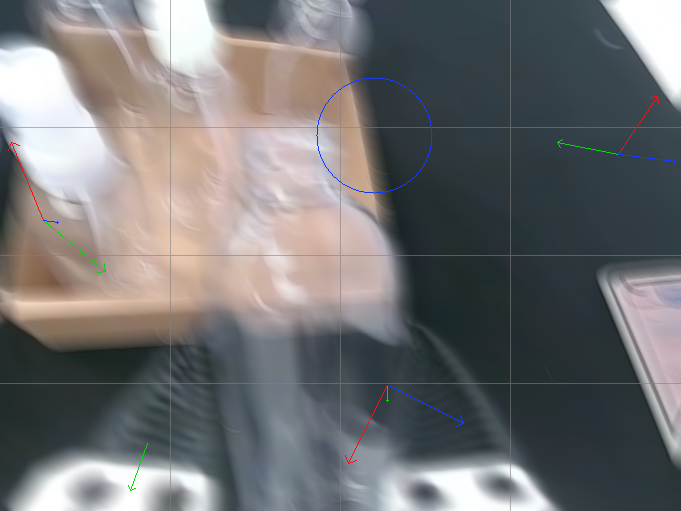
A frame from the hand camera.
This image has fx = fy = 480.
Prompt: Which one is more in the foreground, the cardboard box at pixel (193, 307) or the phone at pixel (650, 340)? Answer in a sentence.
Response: The cardboard box is the nearer one.

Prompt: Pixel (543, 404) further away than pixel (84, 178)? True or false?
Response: True

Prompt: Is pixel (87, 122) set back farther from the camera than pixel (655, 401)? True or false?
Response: False

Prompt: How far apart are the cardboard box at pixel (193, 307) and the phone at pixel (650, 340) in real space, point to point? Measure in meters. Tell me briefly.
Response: Best guess: 0.268 m.

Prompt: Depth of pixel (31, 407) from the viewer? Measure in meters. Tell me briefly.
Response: About 0.214 m from the camera.

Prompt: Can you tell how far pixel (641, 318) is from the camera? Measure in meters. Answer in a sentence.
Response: It's roughly 0.299 m from the lens.

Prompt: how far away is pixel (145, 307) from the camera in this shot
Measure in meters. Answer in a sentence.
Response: I'd say 0.192 m.

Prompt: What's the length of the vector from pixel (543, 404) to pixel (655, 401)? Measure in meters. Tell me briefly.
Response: Close to 0.071 m.

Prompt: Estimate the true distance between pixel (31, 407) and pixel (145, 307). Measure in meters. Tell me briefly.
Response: Estimated: 0.078 m.

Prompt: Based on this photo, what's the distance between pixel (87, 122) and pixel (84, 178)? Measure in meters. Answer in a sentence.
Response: It's about 0.017 m.

